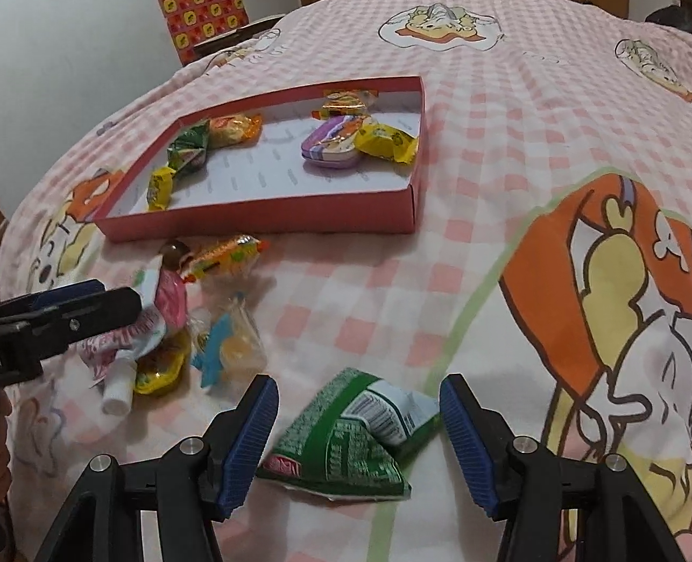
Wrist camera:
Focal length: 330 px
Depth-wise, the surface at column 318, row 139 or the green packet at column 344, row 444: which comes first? green packet at column 344, row 444
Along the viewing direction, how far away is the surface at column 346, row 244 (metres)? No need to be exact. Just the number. 0.19
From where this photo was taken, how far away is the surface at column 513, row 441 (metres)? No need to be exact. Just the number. 0.07
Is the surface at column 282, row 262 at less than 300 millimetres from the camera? Yes
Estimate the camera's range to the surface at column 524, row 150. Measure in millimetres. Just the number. 205
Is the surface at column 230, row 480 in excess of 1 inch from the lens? Yes
